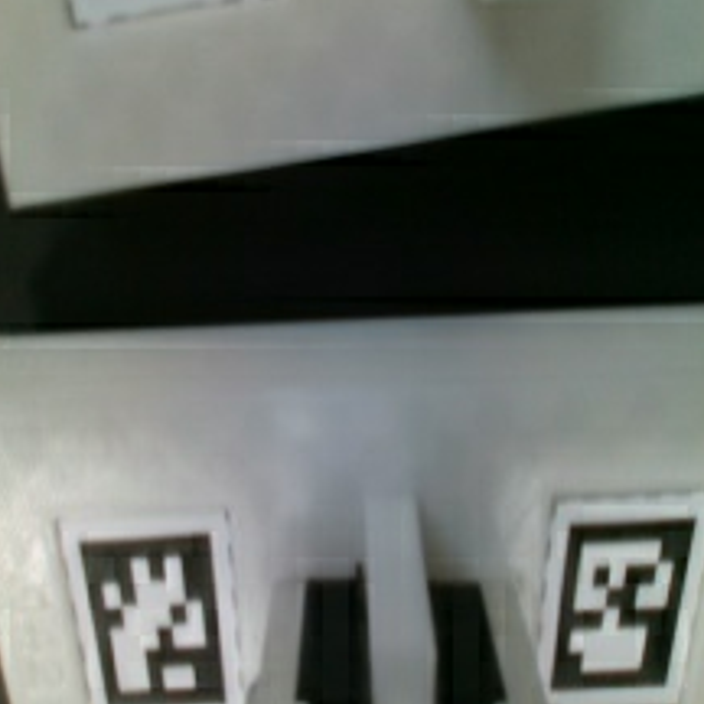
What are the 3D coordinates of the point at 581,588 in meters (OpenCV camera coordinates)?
(0.034, 0.020, 0.077)

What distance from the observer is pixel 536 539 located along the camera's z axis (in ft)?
0.246

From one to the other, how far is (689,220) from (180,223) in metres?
0.078

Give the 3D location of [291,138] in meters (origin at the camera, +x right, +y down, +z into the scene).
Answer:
(-0.008, -0.016, 0.067)

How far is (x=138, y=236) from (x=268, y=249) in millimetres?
21

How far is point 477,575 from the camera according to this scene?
77mm

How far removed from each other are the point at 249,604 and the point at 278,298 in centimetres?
2.7

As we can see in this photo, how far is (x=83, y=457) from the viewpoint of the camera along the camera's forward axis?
7.4 centimetres

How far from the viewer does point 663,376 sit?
7.1 cm

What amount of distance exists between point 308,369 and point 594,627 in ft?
0.160

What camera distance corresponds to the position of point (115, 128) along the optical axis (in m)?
0.067

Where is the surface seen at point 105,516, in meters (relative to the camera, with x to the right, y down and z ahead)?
(-0.036, 0.013, 0.075)

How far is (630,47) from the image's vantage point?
2.48 inches

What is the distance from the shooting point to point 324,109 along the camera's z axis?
6.6cm

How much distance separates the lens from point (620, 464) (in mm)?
72

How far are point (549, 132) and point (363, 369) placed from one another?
0.111ft

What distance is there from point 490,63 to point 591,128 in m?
0.021

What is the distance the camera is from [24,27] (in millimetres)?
64
